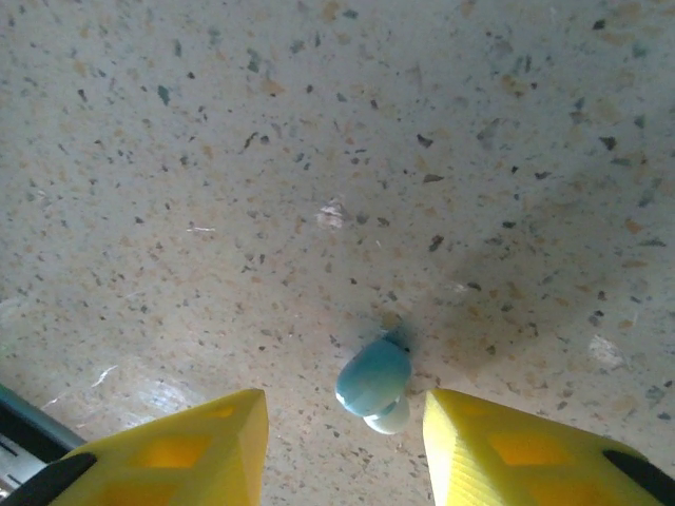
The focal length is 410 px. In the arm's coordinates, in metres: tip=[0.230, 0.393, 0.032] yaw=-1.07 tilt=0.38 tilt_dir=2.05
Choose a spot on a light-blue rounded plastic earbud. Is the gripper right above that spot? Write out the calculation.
Light-blue rounded plastic earbud: at (374, 383)
Where the gripper would land: (356, 388)
Offset right in the image ≈ 0.004 m
Offset up in the image ≈ 0.001 m
Image right, in the arm's axes = (cos(yaw), sin(yaw)) = (cos(-1.07), sin(-1.07)) = (0.480, -0.877)
Image up, in the arm's axes = (-sin(yaw), cos(yaw)) = (0.877, 0.480)
Move = offset right · image right + offset up · image up = 0.004 · (0.480, -0.877) + 0.001 · (0.877, 0.480) = (0.003, -0.003) m
Target = tip + move = (0.230, 0.393) + (0.003, -0.003) = (0.233, 0.390) m
Length of the move = √(0.003² + (-0.003)²) = 0.004 m
Lined up (within 0.02 m)? 0.004 < 0.02, so yes
